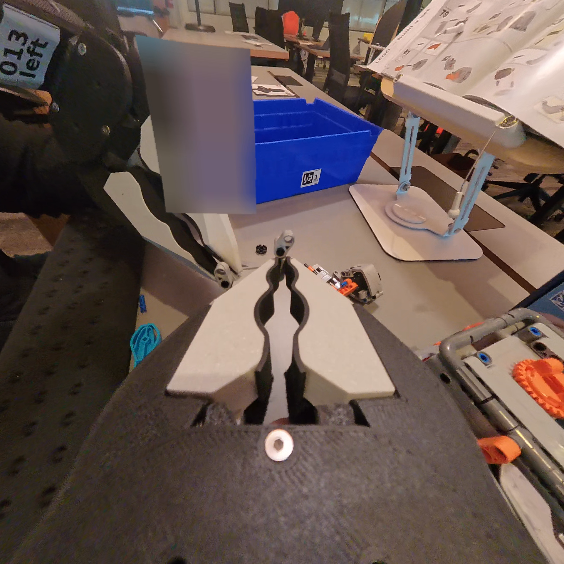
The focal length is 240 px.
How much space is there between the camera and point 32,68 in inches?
5.24

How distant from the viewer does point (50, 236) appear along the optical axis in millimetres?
647

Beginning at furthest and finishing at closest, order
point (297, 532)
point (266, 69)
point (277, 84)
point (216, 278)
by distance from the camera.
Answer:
point (266, 69), point (277, 84), point (216, 278), point (297, 532)

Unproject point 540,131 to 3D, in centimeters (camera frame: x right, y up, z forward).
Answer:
(22.9, 13.4, 21.0)

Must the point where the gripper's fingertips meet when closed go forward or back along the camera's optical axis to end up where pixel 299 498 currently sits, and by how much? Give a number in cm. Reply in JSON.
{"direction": "back", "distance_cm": 11.0}

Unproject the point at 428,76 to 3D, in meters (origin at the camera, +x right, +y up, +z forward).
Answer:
(0.196, 0.276, 0.318)

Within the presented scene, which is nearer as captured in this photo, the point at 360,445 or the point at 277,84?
the point at 360,445

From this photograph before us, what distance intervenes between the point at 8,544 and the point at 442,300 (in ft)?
1.385

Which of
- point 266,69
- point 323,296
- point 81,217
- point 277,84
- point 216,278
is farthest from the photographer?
point 266,69

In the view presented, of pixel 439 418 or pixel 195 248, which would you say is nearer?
pixel 439 418

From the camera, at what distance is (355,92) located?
7.752 feet

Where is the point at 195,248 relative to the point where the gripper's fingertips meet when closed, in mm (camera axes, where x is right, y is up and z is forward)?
(-56, 7, 1)

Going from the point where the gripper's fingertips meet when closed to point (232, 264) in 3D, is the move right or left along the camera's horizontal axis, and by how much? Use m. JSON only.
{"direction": "left", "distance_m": 0.032}

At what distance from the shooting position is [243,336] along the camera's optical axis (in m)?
0.080

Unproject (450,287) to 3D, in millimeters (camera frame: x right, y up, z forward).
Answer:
(231, -7, 325)

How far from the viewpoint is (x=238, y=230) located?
368 millimetres

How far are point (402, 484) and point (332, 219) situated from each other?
15.64 inches

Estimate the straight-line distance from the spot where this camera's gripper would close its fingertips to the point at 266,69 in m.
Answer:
1.815

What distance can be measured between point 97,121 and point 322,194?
1.248 ft

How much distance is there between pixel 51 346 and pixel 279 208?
0.343m

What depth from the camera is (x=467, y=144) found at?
246.5 cm

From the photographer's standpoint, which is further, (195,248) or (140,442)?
(195,248)

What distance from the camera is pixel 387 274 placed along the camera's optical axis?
33.2 cm

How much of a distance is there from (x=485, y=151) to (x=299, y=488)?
37.9cm

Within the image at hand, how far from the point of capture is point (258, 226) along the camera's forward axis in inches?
14.86

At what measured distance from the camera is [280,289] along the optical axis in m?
0.298

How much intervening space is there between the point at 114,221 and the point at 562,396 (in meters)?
0.441
